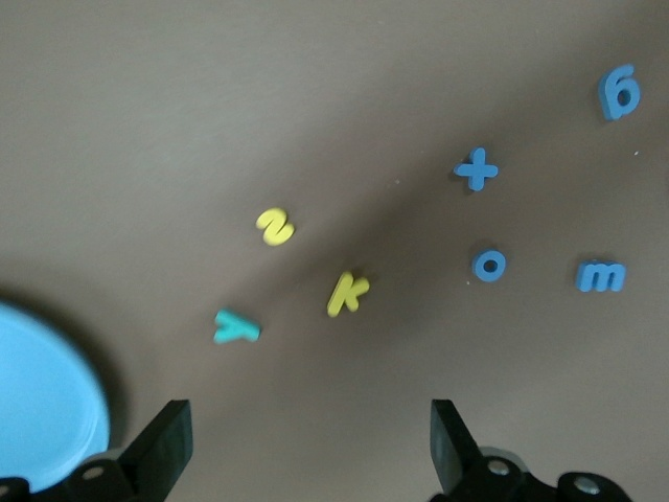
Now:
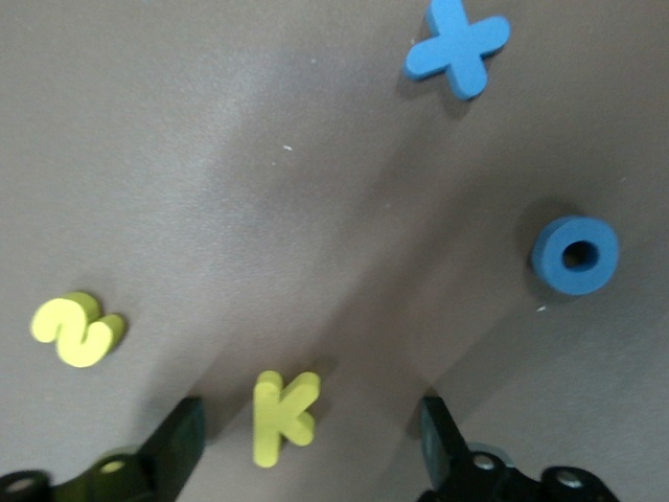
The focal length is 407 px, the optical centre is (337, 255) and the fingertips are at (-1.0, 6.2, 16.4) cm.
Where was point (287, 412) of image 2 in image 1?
[352, 293]
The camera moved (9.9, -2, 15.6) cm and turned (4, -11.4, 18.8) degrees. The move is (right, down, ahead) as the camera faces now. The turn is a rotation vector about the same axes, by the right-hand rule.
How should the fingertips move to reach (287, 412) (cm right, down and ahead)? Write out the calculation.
In image 1: (352, 293)
Lens distortion: small
Without the rotation = (352, 293) rotated by (-4, 11.4, -18.8) degrees = (451, 302)
Parallax in x = 451 - 287 = 164 px
Pixels from centre = 451 - 337 = 114 px
Depth = (focal length * move right - pixels from centre * move ahead) / parallax = (407 * 9.9 - 114 * 15.6) / 164 = (4029.3 - 1778.4) / 164 = 2250.9 / 164 = 13.7 cm
Right of the camera = (x - centre x) * depth / focal length = (287 - 337) * 13.7 / 407 = -1.7 cm
Down from the camera = (y - centre y) * depth / focal length = (412 - 255) * 13.7 / 407 = 5.3 cm
Offset = (right, down, depth) - fingertips = (-1.7, 5.3, 13.7) - (-1.0, 6.2, 16.4) = (-0.7, -0.9, -2.7) cm
Between the fingers? maybe
